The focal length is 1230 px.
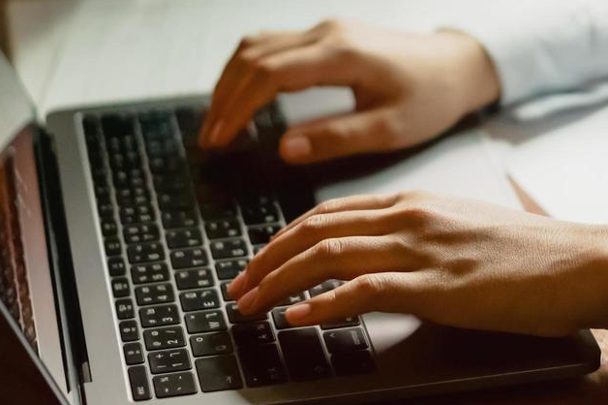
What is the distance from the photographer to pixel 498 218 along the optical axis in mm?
746

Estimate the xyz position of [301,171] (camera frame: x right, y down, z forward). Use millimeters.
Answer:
(-1, -23, 885)

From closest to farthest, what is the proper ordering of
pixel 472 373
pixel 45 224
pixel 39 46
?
pixel 472 373 → pixel 45 224 → pixel 39 46

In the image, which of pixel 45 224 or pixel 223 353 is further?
pixel 45 224

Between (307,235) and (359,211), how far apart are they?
0.13ft

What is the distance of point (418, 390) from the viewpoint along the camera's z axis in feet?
2.21

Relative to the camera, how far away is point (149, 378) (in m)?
0.69

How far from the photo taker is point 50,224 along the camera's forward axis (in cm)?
84

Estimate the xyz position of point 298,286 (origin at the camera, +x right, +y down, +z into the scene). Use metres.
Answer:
(0.00, 0.05, 0.72)

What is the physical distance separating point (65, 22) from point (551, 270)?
564mm

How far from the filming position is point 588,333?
710 mm

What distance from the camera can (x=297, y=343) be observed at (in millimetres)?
710

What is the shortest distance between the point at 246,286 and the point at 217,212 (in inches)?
4.5

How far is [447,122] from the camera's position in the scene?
0.92m

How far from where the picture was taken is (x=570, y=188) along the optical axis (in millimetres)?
852

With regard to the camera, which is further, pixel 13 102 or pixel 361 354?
pixel 13 102

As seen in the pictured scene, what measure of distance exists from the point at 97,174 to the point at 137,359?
0.22m

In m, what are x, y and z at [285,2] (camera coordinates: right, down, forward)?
(-0.02, -0.18, 1.11)

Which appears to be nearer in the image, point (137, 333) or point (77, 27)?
point (137, 333)

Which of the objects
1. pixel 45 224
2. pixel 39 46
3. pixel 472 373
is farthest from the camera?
pixel 39 46

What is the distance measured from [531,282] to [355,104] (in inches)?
11.1

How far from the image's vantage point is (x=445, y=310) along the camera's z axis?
2.29 ft

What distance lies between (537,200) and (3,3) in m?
0.54
